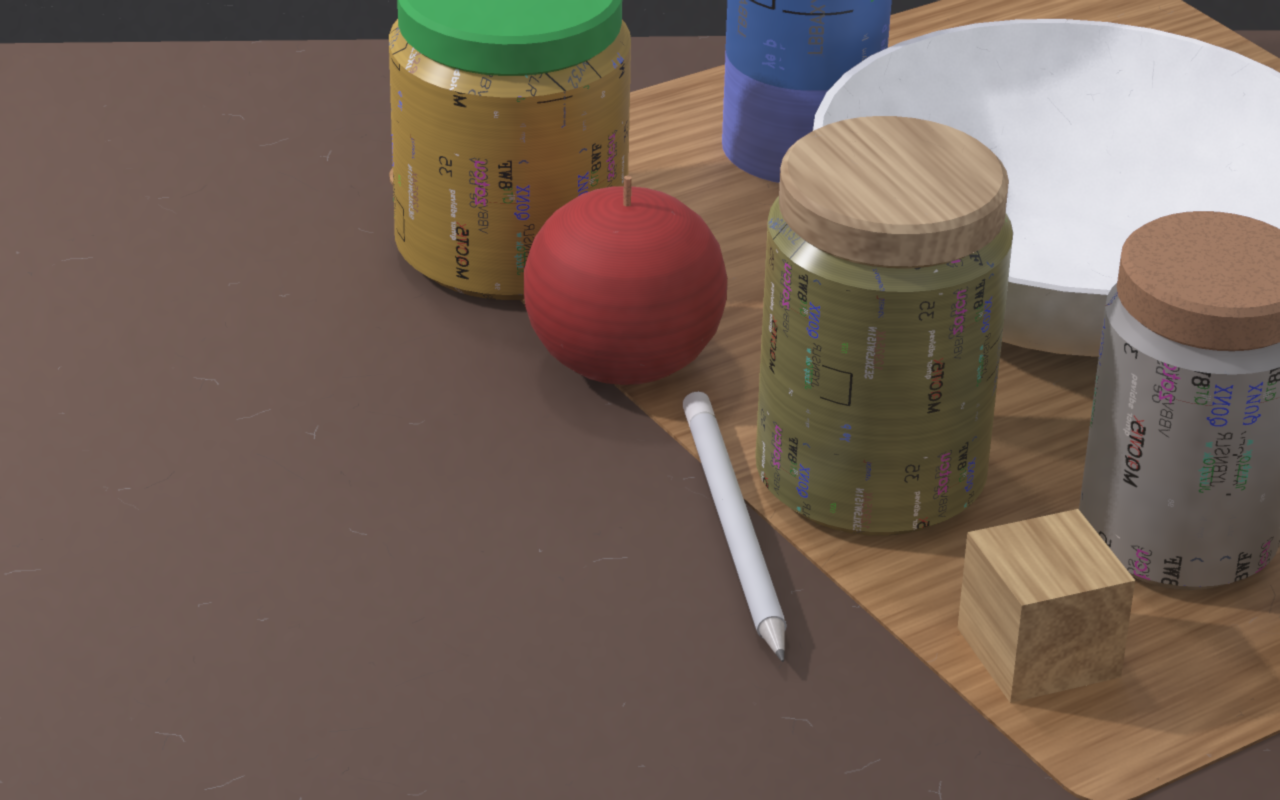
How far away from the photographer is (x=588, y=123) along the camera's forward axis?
3.308 ft

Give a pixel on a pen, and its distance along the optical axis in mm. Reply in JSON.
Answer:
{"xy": [736, 522], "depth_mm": 926}

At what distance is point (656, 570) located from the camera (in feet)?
3.02

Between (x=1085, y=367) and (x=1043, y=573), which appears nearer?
(x=1043, y=573)

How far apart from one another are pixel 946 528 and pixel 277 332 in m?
0.24

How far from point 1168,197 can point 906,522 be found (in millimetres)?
226

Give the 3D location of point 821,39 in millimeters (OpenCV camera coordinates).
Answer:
(65, -130, 1077)

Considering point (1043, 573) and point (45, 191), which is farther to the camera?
point (45, 191)

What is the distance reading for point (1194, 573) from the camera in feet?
2.97

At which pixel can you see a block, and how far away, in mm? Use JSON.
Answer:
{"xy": [1045, 605], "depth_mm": 854}

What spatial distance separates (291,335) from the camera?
102.5 centimetres

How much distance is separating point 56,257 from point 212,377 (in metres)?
0.10

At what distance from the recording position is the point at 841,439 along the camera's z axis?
911 millimetres

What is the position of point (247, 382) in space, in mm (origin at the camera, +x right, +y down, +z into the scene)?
(-131, -6, 1001)

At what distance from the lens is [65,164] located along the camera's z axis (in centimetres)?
111.6

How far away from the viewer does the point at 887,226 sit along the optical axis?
0.87 m

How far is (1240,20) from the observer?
8.950 ft

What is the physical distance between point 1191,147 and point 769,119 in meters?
0.15

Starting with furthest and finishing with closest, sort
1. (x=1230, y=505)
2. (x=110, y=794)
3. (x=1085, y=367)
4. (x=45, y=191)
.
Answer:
1. (x=45, y=191)
2. (x=1085, y=367)
3. (x=1230, y=505)
4. (x=110, y=794)
